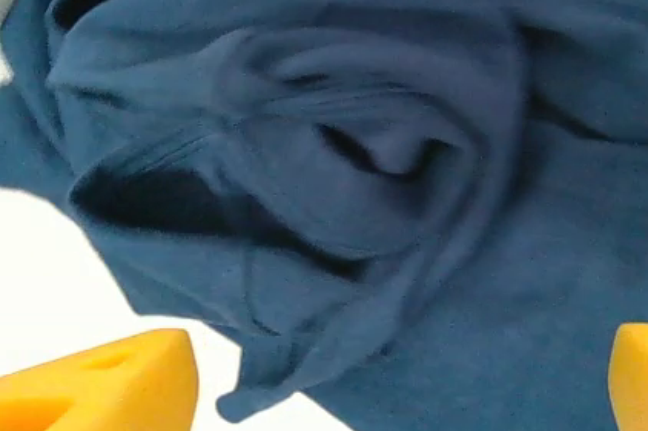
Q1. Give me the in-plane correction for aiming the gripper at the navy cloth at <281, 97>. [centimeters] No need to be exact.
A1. left: 3 and up: 2

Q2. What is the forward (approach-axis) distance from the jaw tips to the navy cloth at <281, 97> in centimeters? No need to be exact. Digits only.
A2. 6

